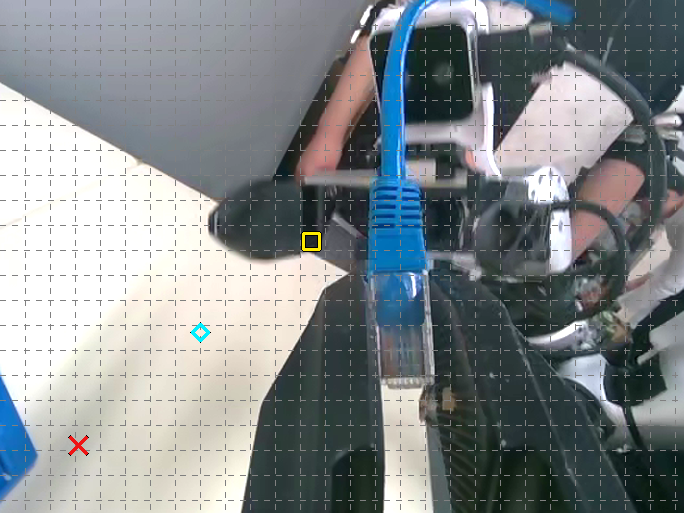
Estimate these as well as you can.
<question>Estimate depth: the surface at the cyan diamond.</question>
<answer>442 mm</answer>
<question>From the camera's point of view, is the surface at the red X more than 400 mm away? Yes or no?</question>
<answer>No</answer>
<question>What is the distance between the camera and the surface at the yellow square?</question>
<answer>201 mm</answer>
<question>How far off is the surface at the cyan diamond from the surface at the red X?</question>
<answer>151 mm</answer>
